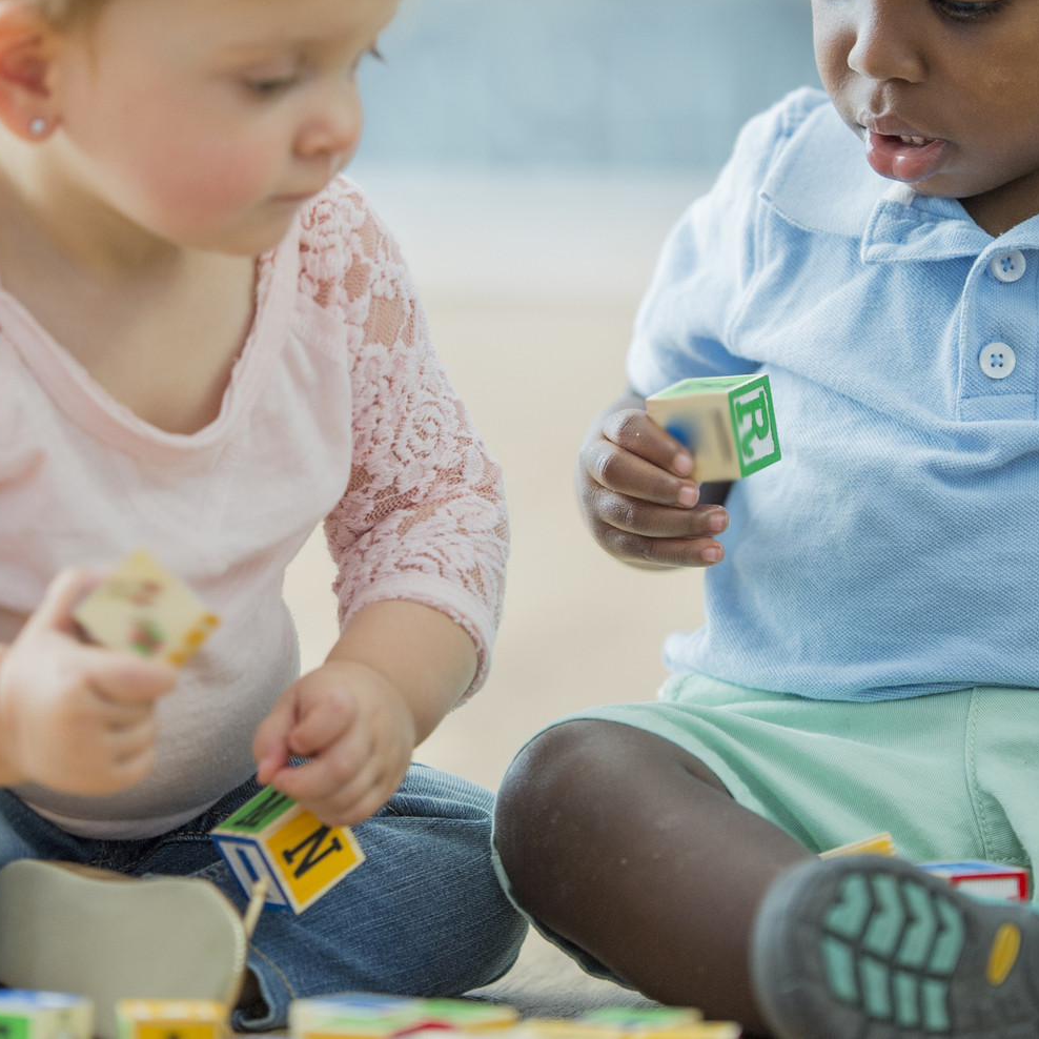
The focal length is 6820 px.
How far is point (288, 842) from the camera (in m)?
2.041
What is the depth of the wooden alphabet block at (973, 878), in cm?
204.9
